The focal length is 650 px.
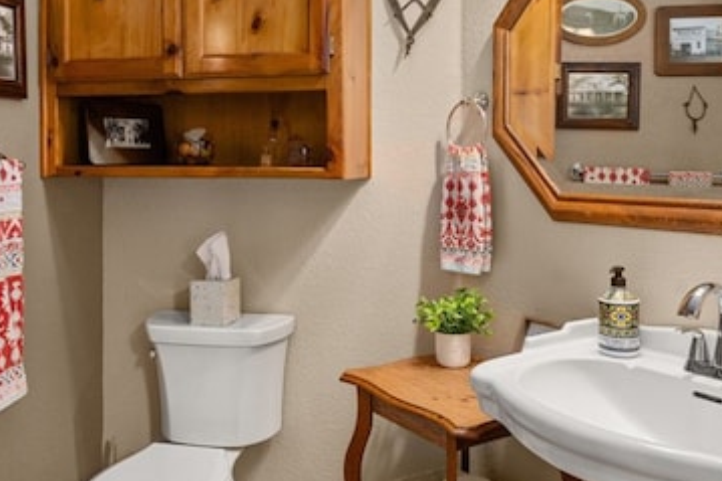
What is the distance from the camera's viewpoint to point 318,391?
216 centimetres

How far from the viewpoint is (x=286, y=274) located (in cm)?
214

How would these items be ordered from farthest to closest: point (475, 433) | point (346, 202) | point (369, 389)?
point (346, 202)
point (369, 389)
point (475, 433)

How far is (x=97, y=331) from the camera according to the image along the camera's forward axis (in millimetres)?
2252

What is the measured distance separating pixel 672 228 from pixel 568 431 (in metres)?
0.64

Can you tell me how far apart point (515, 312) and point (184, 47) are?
121 centimetres

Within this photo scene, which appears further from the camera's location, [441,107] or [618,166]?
[441,107]

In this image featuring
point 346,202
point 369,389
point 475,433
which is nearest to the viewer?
point 475,433

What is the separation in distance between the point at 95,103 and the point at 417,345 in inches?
50.6

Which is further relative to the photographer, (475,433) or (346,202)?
(346,202)

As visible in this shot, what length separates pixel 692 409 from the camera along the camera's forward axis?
1.32 metres

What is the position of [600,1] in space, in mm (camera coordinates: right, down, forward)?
(592, -594, 1587)

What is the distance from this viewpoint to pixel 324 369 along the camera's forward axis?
2.15 metres

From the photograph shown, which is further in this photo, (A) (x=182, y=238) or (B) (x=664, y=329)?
(A) (x=182, y=238)

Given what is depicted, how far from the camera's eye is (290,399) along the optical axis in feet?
7.18

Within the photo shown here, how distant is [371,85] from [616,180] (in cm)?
78

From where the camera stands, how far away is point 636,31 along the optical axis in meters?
1.53

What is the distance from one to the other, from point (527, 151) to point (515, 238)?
0.24 m

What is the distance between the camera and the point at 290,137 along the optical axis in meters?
2.10

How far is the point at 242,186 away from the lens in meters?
2.14

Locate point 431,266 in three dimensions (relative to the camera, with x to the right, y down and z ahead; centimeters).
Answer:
(21, 8, 202)

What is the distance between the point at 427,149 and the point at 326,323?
2.10ft

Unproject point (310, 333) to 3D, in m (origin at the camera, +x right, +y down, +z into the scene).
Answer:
(-0.16, 0.29, 2.14)
